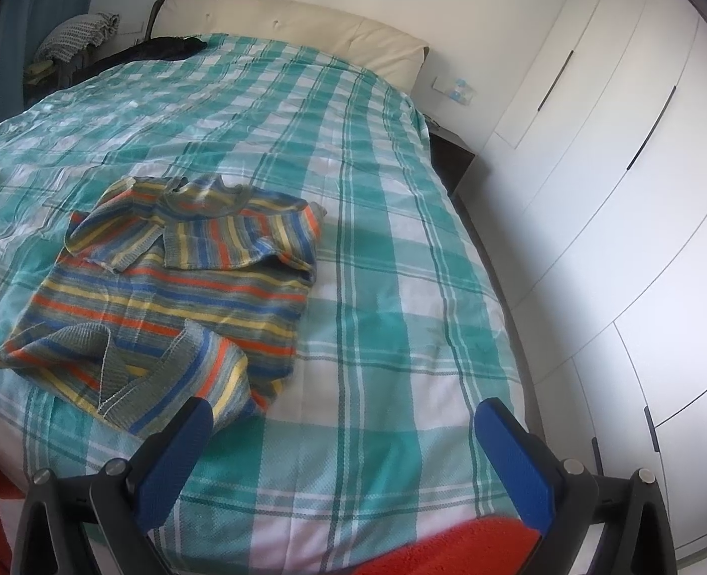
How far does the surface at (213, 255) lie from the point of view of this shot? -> ~37.9 cm
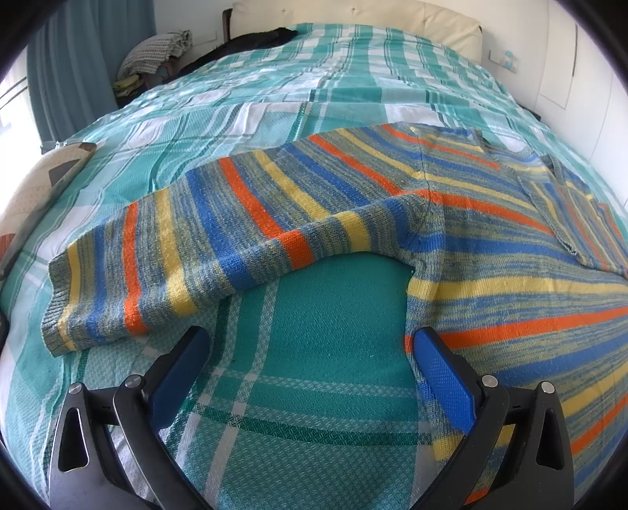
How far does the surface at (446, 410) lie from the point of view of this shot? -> ~6.4 cm
